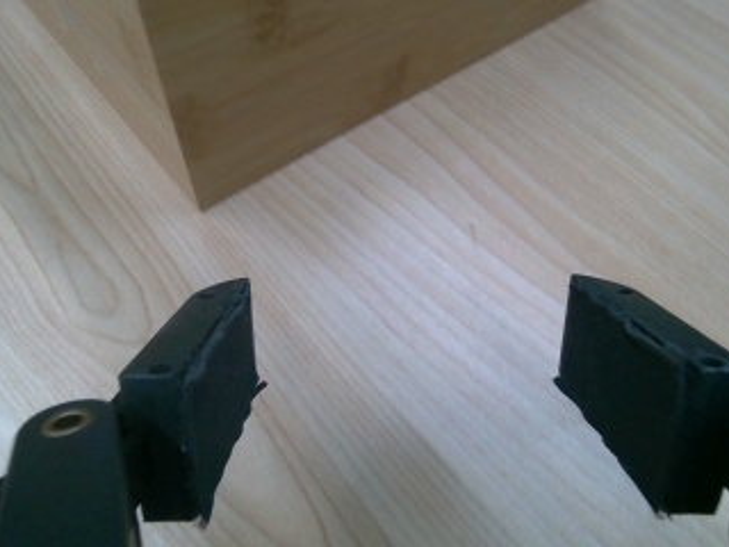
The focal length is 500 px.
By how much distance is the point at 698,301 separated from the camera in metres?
0.17

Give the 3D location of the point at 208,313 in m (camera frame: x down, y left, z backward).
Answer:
(0.007, 0.026, -0.082)

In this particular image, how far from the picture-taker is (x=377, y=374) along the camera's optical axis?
14.1 cm

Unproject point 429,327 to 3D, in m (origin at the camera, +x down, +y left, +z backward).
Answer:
(0.016, -0.020, -0.151)

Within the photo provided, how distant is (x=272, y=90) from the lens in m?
0.14

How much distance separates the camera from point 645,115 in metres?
0.21

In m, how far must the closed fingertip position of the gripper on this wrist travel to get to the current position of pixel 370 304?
0.04

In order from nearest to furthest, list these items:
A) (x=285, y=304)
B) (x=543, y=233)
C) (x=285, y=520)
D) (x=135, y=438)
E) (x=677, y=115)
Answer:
(x=135, y=438) < (x=285, y=520) < (x=285, y=304) < (x=543, y=233) < (x=677, y=115)

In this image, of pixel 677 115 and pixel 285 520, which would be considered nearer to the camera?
pixel 285 520

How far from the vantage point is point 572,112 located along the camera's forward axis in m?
0.20

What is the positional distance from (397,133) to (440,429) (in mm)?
109

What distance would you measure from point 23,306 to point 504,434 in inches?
5.51

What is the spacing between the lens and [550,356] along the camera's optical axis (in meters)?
0.15

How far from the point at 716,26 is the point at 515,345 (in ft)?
0.72

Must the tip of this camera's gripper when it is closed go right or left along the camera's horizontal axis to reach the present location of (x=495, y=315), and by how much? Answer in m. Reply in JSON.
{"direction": "right", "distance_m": 0.031}

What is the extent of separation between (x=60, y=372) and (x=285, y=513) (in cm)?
7.1

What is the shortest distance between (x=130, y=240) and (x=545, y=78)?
17.8 centimetres

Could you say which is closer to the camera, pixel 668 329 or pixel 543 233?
pixel 668 329

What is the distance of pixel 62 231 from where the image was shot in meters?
0.15

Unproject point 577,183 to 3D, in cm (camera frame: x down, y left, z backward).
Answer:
(-3.4, -8.0, -18.5)

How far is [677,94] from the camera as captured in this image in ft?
0.71

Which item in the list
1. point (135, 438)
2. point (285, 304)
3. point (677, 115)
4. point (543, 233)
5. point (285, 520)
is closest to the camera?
point (135, 438)

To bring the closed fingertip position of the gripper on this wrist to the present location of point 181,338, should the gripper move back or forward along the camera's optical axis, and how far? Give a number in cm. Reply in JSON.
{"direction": "back", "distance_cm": 3.9}

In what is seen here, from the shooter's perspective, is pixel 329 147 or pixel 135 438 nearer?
pixel 135 438

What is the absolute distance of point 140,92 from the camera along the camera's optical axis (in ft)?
0.45

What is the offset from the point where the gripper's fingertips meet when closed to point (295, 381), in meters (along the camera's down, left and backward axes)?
(0.024, 0.029, -0.026)

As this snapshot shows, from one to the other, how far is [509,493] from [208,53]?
135mm
